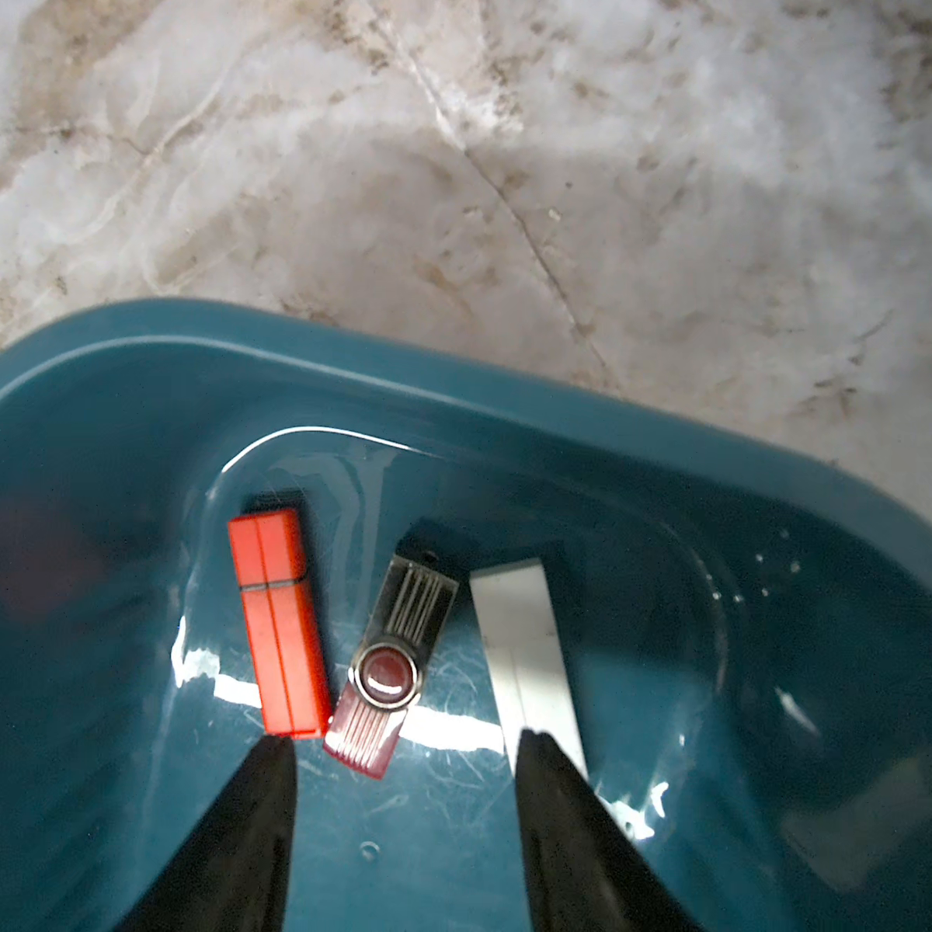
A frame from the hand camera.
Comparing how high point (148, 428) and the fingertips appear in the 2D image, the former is higher.
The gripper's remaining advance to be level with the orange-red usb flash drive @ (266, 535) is 4.5 centimeters.
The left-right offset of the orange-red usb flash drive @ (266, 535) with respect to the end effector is 3.6 centimeters to the left.
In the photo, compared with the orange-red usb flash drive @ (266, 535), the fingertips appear lower.
